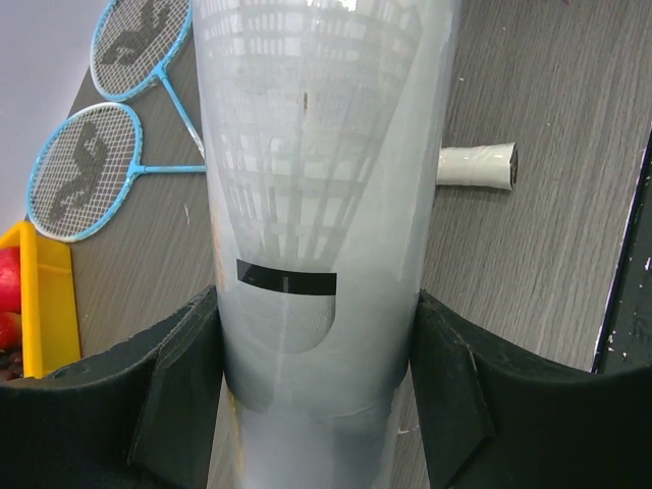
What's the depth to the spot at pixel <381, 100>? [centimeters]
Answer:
The camera is 8.1cm from the spot at pixel <381, 100>.
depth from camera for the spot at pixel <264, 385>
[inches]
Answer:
The camera is 4.4in from the spot at pixel <264, 385>.
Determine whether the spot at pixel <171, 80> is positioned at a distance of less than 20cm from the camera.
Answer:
No
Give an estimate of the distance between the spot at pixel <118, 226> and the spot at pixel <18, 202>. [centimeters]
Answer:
They're about 25.7cm apart.
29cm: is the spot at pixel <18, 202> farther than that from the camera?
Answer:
Yes
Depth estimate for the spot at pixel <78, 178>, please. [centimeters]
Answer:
Looks like 52.7cm.
